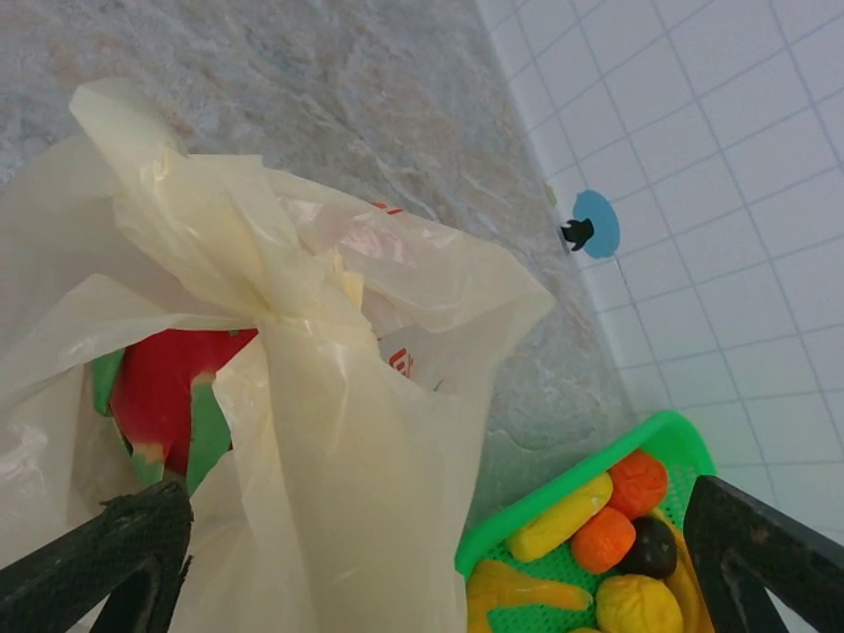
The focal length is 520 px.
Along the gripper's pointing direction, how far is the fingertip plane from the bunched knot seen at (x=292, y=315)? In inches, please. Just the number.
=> 0.8
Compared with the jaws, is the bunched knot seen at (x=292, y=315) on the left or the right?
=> left
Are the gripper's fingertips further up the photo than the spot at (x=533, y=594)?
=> yes
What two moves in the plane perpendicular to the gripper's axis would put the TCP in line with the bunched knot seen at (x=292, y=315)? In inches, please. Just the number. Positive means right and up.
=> (-1.1, 1.1)
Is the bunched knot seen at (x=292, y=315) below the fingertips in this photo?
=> no
